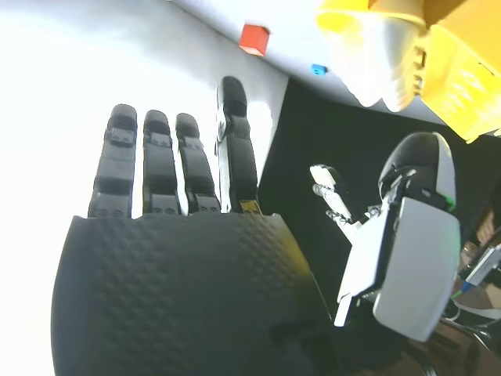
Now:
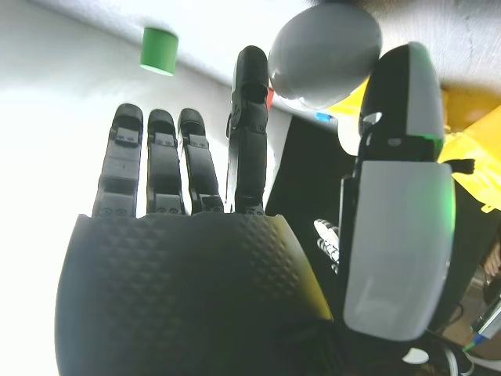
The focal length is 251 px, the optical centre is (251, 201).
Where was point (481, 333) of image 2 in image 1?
[468, 281]
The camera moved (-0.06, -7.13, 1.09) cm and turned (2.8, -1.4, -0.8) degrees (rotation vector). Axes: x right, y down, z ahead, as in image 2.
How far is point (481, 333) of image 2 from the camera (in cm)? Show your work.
Match in image 1: (468, 281)
Lens distortion: too large to triangulate
Depth by eye ≈ 48.3 cm
